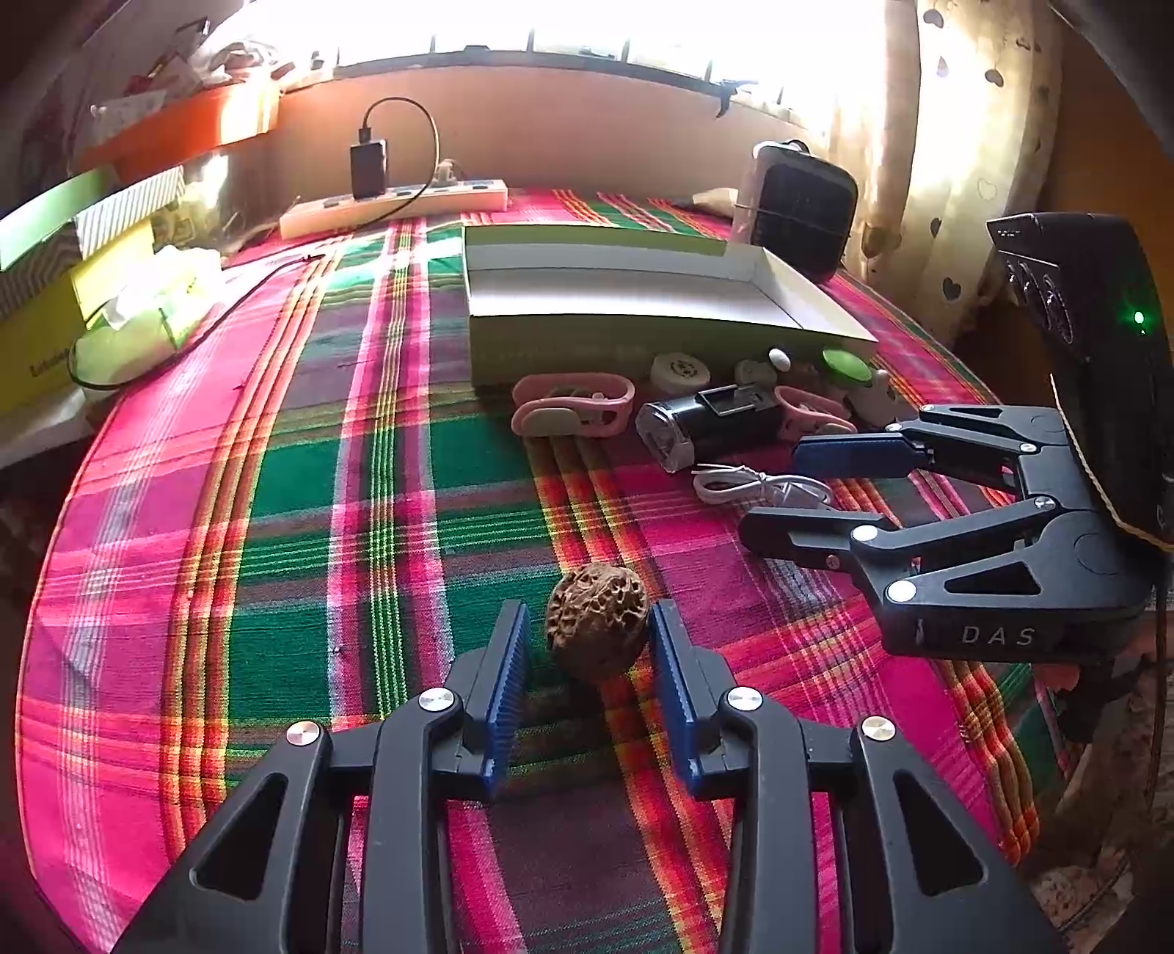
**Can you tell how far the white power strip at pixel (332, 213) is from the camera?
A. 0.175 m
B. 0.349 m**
B

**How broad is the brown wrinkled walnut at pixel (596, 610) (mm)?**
24 mm

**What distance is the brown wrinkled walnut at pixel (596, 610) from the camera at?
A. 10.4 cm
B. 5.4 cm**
A

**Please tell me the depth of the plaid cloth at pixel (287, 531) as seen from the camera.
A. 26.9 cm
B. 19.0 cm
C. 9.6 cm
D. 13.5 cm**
D

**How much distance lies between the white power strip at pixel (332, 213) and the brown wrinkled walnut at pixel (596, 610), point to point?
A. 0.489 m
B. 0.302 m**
A

